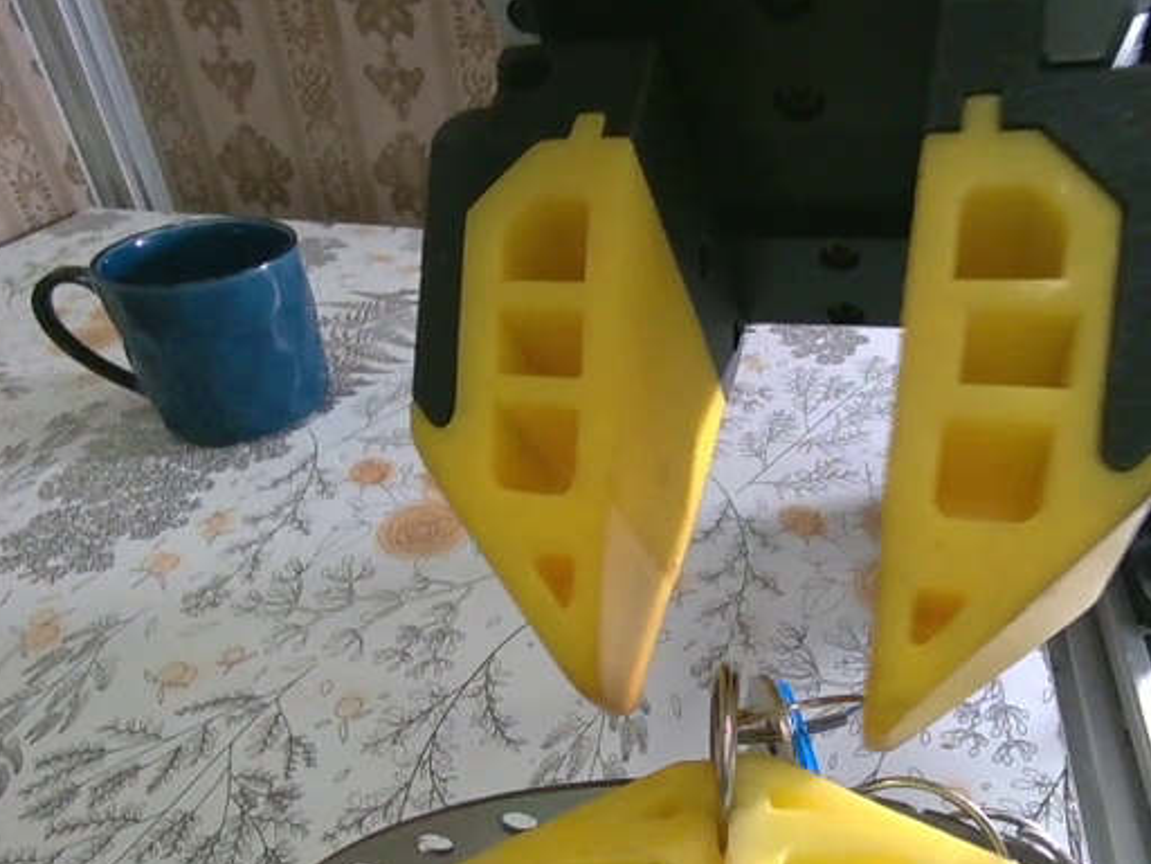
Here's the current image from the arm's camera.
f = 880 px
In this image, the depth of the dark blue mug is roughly 15 inches.
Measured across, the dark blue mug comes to 5 inches.
